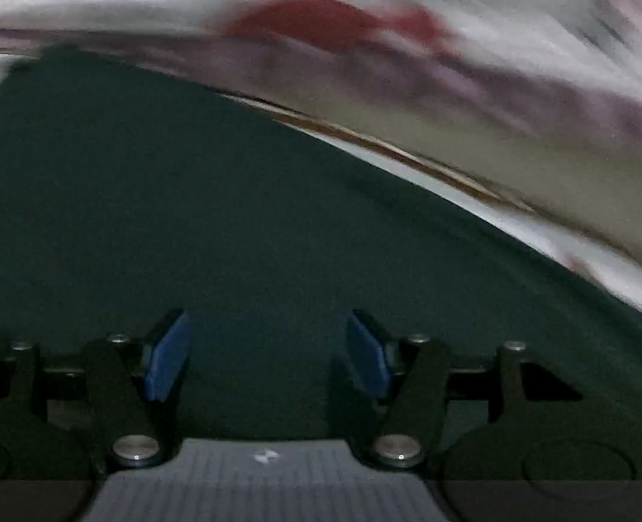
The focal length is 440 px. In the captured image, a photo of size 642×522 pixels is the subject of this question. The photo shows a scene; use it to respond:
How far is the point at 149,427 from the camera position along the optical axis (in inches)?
2.58

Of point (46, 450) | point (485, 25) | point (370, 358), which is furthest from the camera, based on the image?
point (485, 25)

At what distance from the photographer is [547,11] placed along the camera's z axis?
253 mm

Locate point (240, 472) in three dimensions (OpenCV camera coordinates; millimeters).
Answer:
(-10, 30, 57)

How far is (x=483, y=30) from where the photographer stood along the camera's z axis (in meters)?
0.27

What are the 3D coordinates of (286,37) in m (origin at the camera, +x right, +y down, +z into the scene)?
(-0.023, -0.164, 0.297)

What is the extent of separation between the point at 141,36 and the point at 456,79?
252mm

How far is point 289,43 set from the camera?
30.0 cm

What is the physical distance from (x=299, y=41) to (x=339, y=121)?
0.07m

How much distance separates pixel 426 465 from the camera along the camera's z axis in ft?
0.20

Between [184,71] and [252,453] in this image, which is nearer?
[252,453]

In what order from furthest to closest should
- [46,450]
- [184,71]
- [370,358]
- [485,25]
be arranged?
1. [184,71]
2. [485,25]
3. [370,358]
4. [46,450]

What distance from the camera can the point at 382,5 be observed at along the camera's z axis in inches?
10.69

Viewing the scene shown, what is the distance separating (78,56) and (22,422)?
0.35 meters

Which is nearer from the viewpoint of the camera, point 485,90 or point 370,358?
point 370,358

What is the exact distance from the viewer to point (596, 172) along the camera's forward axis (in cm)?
32.2

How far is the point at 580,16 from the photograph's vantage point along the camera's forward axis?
249 mm

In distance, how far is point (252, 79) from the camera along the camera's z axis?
0.32 meters

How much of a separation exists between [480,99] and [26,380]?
33.0 centimetres

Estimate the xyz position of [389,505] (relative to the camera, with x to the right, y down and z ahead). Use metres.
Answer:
(0.010, 0.032, 0.052)
